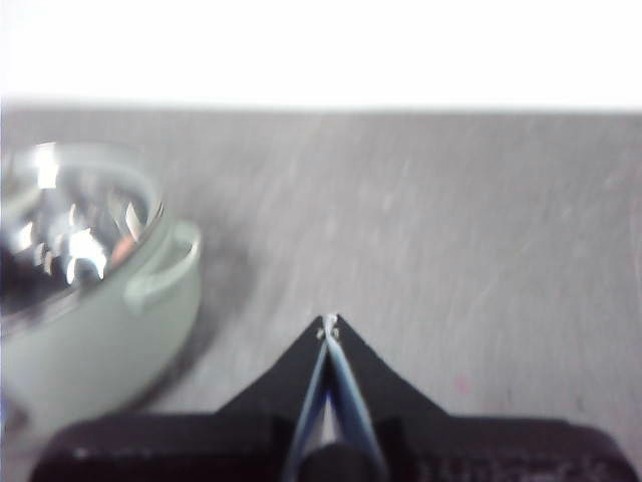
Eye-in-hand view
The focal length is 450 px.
1. If I'm looking through this camera, how far away is pixel (584, 169) (centimeters)?
About 59.9 centimeters.
2. If I'm looking through this camera, how far away is pixel (23, 448) (centimeters)?
About 36.5 centimeters.
3. If I'm looking through this camera, how far away is pixel (33, 244) (centimeters)?
About 42.0 centimeters.
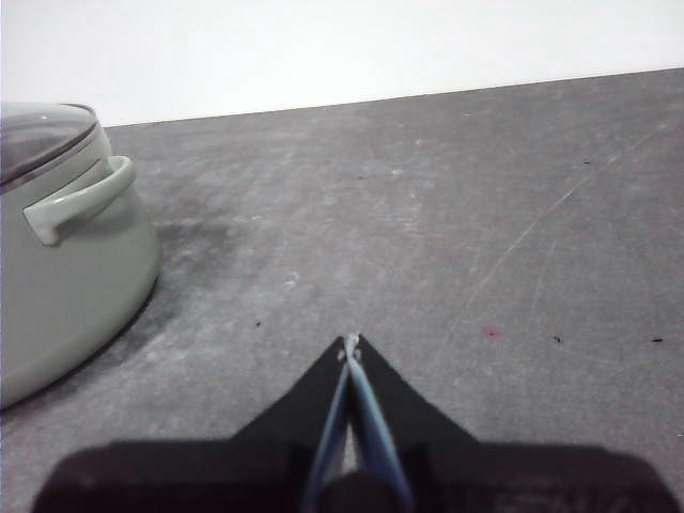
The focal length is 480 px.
4. If I'm looking through this camera, how far away is pixel (650, 258) (centimeters)?
About 33.2 centimeters.
5. If I'm looking through this camera, how far away is pixel (667, 289) (centimeters)?
About 30.5 centimeters.
6. If I'm looking through this camera, how far away is pixel (397, 386) (centimeters)?
About 9.9 centimeters.
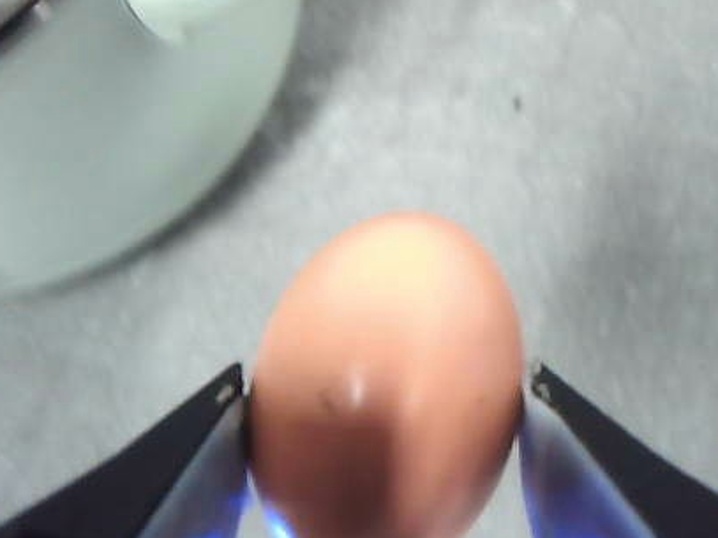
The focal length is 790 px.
7. If I'm looking through this camera, how far away is pixel (540, 327) (centimeters)?
About 29.1 centimeters.
8. If I'm looking through this camera, how far away is pixel (475, 420) (centimeters)?
About 11.1 centimeters.
9. If I'm looking through this camera, how far away is pixel (13, 313) (centimeters)?
About 33.1 centimeters.
